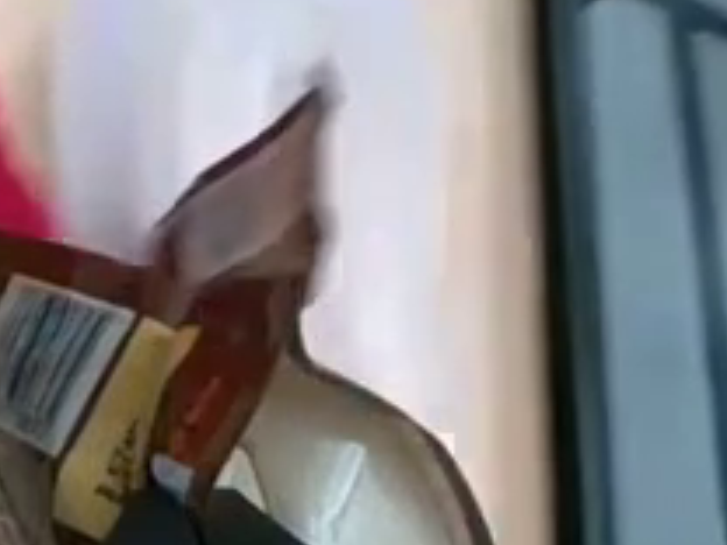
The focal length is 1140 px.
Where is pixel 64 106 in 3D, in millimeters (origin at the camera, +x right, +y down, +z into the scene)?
(-115, -65, 433)

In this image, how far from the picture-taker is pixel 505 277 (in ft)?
1.82

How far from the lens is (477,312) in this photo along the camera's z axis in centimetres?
53.4

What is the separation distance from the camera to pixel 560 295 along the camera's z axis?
56.8 centimetres

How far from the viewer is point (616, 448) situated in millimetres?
537

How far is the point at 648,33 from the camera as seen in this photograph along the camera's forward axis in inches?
108.77

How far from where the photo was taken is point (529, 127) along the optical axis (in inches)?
23.87

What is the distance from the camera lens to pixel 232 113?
1.592 feet

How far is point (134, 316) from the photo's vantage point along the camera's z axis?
0.13 meters

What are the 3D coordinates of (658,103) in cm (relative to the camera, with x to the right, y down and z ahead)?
(59.6, -35.1, 268.3)

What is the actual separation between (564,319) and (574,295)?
1.3cm

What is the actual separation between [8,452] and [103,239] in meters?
0.28

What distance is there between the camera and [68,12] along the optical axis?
0.45m

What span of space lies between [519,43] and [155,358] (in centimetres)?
51.9

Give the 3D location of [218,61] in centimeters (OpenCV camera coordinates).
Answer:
(-6.3, -9.0, 49.2)

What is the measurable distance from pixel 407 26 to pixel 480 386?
7.06 inches
